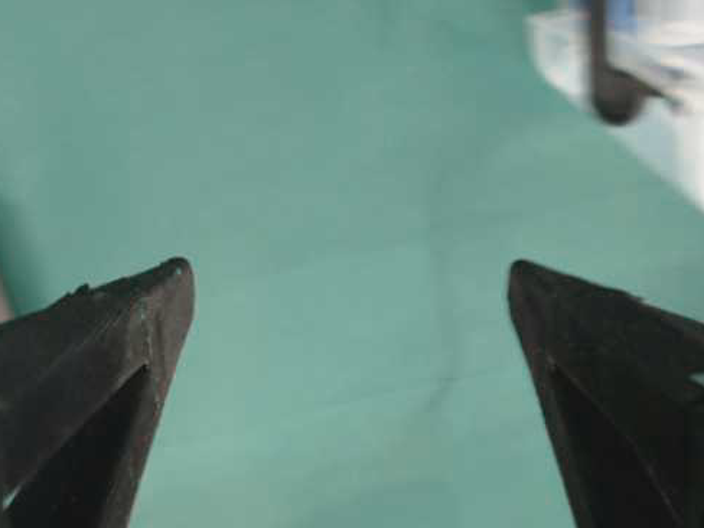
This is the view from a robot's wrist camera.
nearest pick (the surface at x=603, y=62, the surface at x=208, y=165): surface at x=603, y=62
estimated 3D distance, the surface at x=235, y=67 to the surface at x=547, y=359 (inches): 10.2
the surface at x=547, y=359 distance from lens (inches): 5.7
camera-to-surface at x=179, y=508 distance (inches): 18.4
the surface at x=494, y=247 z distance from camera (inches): 16.8
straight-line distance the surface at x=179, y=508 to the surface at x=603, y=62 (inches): 12.1
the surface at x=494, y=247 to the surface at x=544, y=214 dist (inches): 1.1
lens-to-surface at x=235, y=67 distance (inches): 14.7
